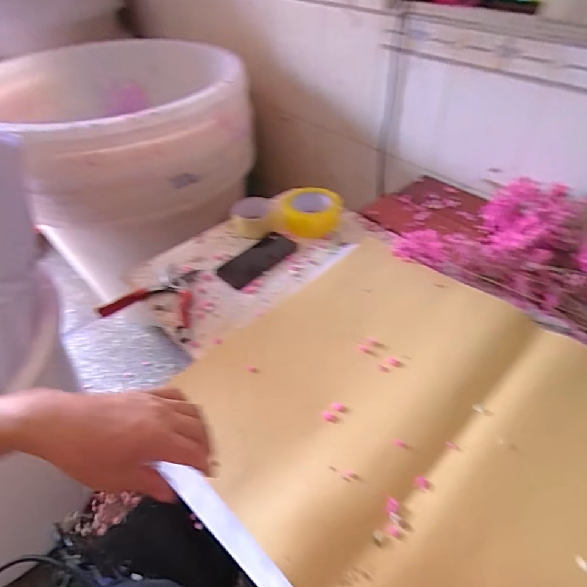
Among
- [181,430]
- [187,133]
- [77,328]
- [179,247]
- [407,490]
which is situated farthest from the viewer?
[77,328]

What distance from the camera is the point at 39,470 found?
1.999 feet

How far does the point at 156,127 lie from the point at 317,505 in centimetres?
81.0

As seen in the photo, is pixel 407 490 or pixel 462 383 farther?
pixel 462 383

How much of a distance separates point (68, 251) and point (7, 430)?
100.6cm

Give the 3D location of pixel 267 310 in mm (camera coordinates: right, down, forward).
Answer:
(-42, 30, 648)

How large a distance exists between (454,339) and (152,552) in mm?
499

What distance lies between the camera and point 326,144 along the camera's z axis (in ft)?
4.094

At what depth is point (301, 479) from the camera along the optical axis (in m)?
0.433

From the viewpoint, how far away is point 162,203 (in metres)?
0.959

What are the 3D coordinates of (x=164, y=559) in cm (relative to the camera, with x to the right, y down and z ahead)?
(-16.0, 33.4, 47.7)

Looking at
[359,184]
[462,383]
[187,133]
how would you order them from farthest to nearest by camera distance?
[359,184] → [187,133] → [462,383]

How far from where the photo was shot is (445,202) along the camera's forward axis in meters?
0.877

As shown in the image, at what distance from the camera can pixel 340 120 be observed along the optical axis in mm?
1182

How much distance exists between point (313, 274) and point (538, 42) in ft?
1.981

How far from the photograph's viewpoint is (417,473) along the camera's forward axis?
1.414ft

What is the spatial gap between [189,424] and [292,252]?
0.484 meters

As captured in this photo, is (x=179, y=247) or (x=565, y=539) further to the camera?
(x=179, y=247)

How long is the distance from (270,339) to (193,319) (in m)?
0.157

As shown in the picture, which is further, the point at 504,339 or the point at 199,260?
the point at 199,260

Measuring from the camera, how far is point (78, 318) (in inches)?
61.57

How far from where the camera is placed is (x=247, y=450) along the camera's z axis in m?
0.468

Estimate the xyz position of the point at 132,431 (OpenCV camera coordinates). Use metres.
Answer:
(-0.132, 0.114, 0.319)
